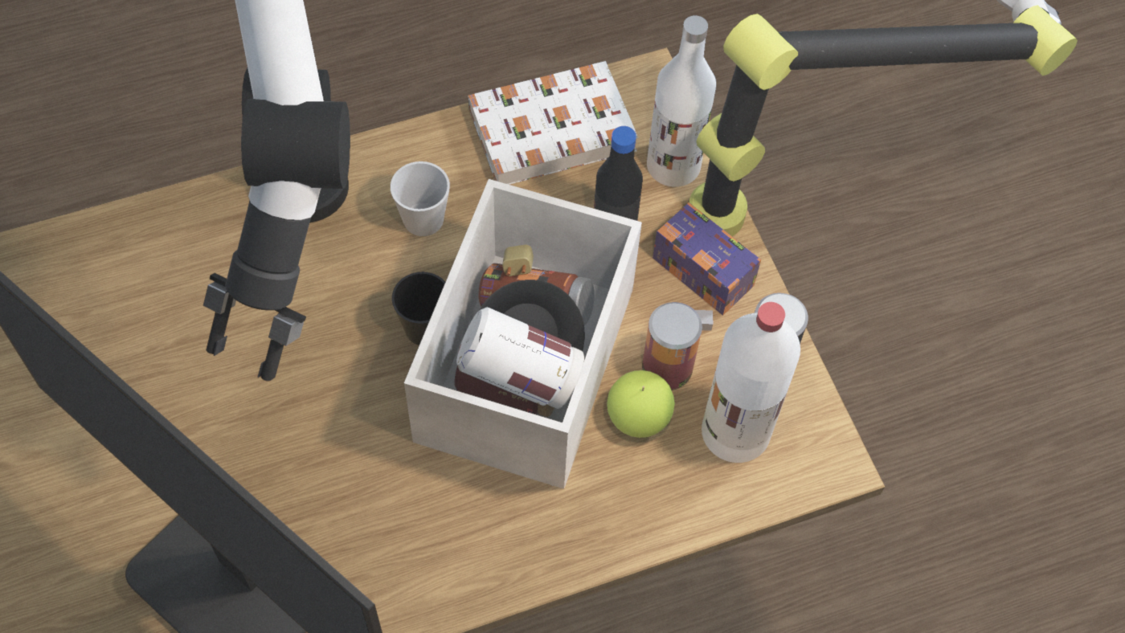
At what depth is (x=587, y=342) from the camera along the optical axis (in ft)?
6.534

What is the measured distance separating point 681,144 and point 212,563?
2.641 feet

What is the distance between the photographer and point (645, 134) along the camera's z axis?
2.156 m

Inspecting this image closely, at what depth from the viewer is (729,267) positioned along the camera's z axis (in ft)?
6.474

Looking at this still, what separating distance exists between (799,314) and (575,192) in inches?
15.43

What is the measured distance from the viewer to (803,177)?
10.101 feet

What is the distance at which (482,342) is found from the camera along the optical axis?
174.4 centimetres

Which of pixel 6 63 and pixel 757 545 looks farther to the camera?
pixel 6 63

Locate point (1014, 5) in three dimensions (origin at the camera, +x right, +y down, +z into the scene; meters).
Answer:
(0.599, -0.413, 2.020)

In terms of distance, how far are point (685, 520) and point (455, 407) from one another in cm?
32.7

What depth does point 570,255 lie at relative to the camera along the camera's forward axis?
1987 mm

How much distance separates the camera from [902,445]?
9.190 ft

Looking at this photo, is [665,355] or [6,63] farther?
[6,63]

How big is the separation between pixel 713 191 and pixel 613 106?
22.4 cm

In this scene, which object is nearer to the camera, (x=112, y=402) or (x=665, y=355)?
(x=112, y=402)

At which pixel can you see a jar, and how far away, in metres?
(520, 358), 1.754 metres

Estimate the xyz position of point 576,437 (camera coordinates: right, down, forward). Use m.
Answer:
(0.017, 0.148, 1.861)

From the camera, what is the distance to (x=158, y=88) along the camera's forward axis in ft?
10.315
